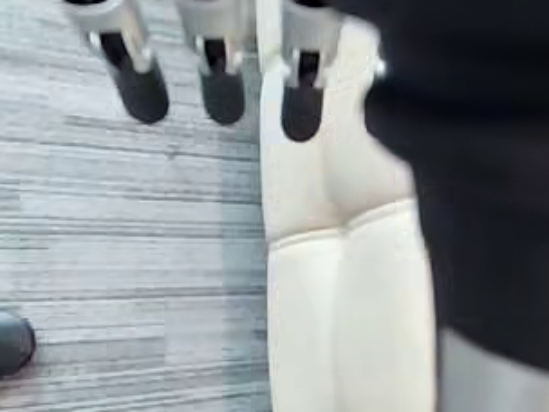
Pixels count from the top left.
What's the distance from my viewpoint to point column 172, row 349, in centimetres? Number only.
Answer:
60.2
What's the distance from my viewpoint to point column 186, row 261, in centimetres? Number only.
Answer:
63.1
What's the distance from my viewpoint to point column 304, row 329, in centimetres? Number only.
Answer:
47.8
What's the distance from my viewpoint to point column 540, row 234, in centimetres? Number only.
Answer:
5.9
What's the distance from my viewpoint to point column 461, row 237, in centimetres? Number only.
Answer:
6.5
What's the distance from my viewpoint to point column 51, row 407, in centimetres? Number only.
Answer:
54.6
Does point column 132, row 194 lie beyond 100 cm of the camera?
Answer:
Nope.
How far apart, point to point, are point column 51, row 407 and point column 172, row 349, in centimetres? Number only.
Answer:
13.2
